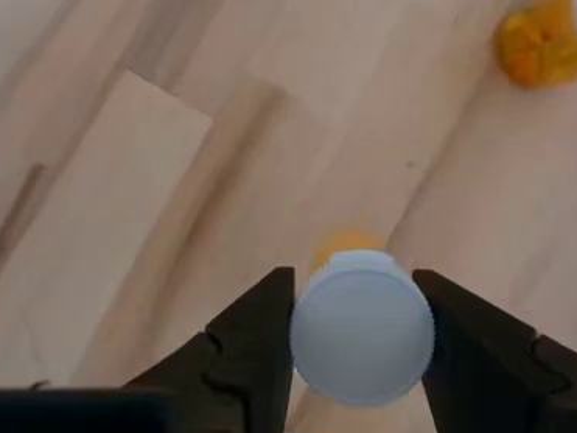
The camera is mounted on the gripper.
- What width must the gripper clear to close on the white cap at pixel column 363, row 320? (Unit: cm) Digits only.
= 2.6
